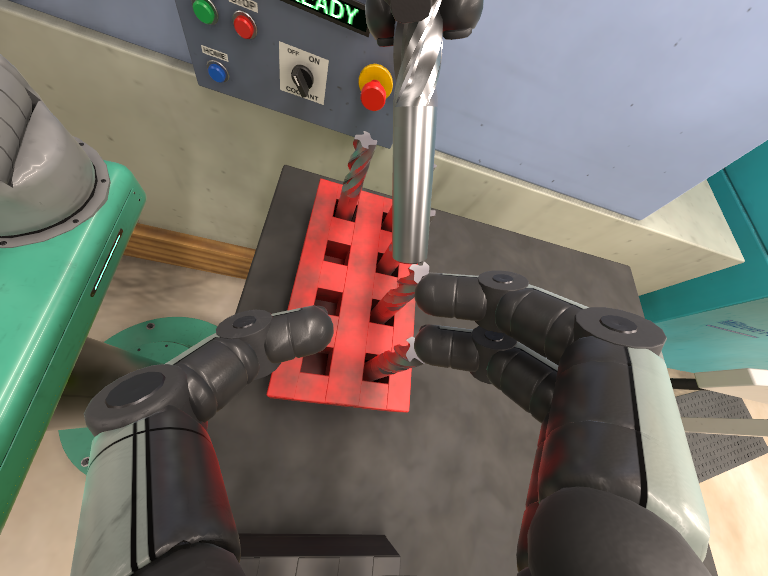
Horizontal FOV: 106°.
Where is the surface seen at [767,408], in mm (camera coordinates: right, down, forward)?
(2590, 814, 1954)

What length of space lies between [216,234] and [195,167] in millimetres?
326

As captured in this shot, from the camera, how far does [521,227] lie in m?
0.813

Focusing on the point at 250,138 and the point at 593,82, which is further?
the point at 250,138

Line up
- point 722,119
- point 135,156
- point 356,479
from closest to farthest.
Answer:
point 356,479, point 722,119, point 135,156

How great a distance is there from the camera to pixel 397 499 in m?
0.226

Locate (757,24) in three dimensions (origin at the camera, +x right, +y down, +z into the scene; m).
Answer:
(0.563, -0.397, 0.436)

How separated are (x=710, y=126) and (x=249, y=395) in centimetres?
88.1

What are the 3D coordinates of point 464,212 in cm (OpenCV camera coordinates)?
(21.7, -20.3, 78.0)

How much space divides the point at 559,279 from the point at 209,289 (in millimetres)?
1249

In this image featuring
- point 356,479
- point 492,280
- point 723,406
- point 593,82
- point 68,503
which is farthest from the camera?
point 723,406

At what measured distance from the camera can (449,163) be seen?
63.8 cm

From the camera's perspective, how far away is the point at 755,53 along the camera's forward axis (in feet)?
1.515

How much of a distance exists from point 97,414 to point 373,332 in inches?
7.01

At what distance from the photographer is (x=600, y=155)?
2.002ft

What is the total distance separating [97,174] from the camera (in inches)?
15.28

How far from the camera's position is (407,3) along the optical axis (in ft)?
0.249

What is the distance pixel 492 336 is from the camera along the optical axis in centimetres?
10.6

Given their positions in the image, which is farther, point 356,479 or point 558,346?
point 356,479

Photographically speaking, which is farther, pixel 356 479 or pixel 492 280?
pixel 356 479

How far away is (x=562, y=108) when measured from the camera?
536 mm

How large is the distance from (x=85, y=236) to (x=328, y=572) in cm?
45.3

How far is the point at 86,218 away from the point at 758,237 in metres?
1.698
